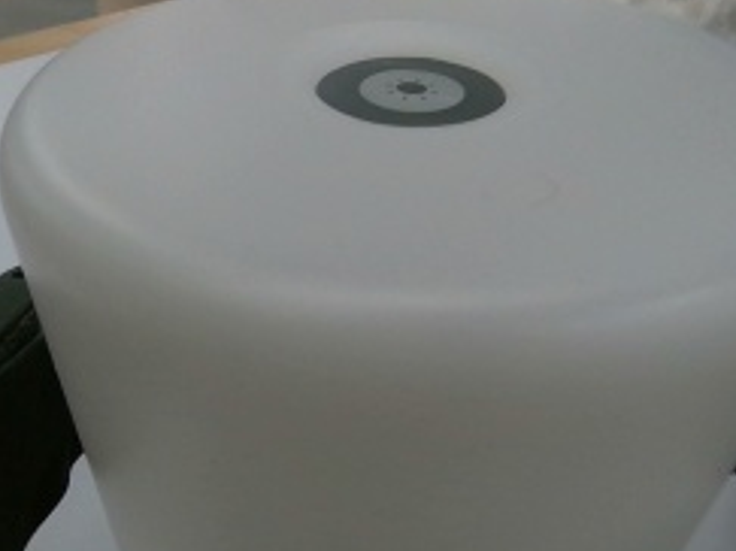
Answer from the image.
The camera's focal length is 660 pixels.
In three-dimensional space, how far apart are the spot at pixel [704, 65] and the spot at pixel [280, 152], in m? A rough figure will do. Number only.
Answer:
0.04
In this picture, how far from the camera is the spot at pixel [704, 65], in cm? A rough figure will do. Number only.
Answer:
7
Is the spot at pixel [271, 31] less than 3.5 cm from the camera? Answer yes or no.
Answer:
no
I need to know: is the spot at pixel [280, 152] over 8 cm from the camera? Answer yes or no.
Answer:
no
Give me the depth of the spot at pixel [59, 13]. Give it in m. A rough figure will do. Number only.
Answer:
1.56
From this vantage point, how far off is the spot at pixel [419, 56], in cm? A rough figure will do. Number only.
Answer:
7
